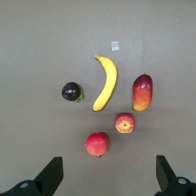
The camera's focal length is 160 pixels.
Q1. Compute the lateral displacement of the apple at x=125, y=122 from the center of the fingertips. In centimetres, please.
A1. Laterally, the apple at x=125, y=122 lies away from the gripper tips by 2.4cm right.

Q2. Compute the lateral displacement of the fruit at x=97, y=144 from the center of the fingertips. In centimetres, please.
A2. Laterally, the fruit at x=97, y=144 lies away from the gripper tips by 6.6cm left.

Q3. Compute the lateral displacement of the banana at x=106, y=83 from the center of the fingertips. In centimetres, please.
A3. Laterally, the banana at x=106, y=83 lies away from the gripper tips by 3.6cm left.

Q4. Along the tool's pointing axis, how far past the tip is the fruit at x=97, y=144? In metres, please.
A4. The forward distance from the fingertips along the approach axis to the fruit at x=97, y=144 is 0.344m.

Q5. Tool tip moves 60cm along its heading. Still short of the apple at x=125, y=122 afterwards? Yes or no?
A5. No

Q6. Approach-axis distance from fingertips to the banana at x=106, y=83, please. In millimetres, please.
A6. The forward distance from the fingertips along the approach axis to the banana at x=106, y=83 is 360mm.

